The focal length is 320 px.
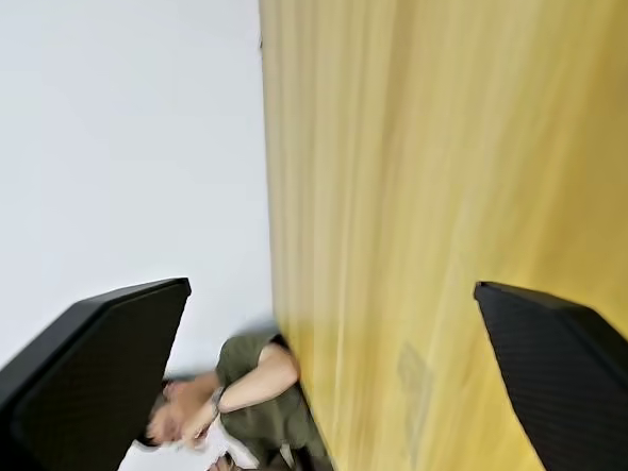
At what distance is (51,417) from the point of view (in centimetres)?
5.0

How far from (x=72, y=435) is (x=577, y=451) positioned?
8.8cm

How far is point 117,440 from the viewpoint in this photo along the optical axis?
0.209 ft

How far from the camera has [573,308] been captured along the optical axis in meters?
0.062

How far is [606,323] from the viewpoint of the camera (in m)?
0.058

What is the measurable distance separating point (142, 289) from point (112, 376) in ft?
0.067

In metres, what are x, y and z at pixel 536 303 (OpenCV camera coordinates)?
(0.047, 0.014, 0.066)

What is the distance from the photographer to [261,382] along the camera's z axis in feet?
2.621

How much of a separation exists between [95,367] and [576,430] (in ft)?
0.288

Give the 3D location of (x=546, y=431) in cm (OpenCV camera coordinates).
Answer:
(4.7, 4.0, 6.2)

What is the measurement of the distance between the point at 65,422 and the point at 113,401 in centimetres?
1.1

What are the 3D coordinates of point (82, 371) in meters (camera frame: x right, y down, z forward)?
(-0.041, 0.024, 0.056)

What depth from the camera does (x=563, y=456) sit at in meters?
0.058

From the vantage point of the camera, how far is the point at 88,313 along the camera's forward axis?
0.208ft

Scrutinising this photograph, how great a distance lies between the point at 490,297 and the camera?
85 mm

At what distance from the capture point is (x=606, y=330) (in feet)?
0.186
